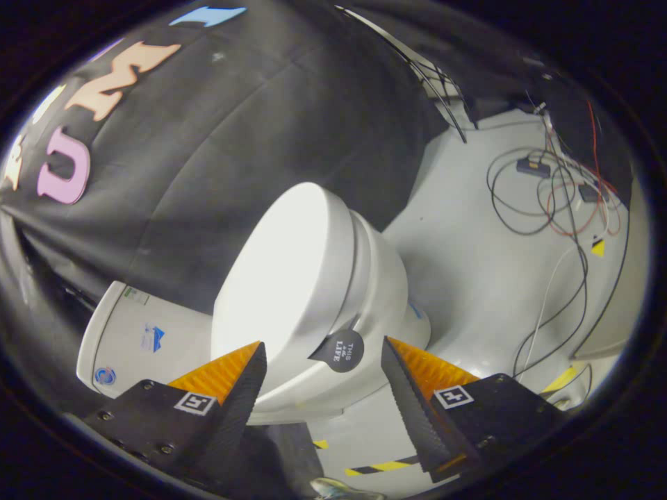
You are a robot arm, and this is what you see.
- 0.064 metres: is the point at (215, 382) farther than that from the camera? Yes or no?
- yes
